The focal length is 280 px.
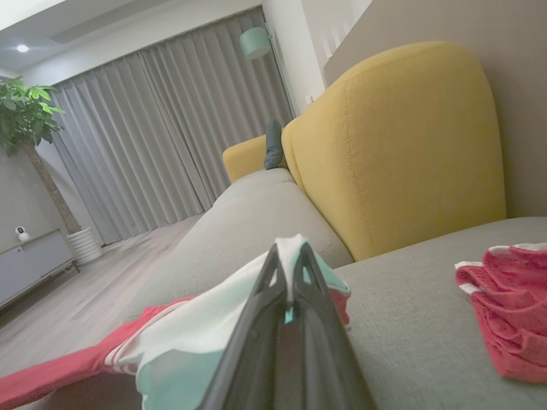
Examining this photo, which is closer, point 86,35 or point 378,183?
point 378,183

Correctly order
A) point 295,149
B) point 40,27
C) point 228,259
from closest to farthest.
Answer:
point 228,259, point 295,149, point 40,27

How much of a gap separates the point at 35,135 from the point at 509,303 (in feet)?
12.77

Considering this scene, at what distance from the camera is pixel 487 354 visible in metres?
0.20

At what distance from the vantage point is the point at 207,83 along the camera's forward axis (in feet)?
12.04

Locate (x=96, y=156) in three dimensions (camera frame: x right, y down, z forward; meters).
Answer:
(-2.344, -0.639, 3.857)

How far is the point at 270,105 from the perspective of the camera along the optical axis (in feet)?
12.15

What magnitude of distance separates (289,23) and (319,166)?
1960 millimetres

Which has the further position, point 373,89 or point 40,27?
point 40,27

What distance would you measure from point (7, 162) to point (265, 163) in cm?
263.0

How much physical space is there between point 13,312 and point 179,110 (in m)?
2.73

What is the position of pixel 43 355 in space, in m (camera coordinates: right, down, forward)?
(-1.147, 0.749, 1.355)

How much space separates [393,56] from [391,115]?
0.364 feet

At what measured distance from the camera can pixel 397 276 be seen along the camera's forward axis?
0.35 meters

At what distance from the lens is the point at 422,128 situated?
0.49 meters

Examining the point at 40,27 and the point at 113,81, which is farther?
the point at 113,81

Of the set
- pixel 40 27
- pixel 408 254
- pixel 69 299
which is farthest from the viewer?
pixel 40 27

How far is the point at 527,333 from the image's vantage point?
6.84 inches

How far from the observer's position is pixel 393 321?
270mm

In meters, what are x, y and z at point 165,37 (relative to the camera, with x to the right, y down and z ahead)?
(-1.283, -1.997, 3.533)

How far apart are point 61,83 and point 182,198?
2021mm

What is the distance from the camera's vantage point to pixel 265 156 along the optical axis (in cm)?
280.3

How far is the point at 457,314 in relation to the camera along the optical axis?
9.86 inches
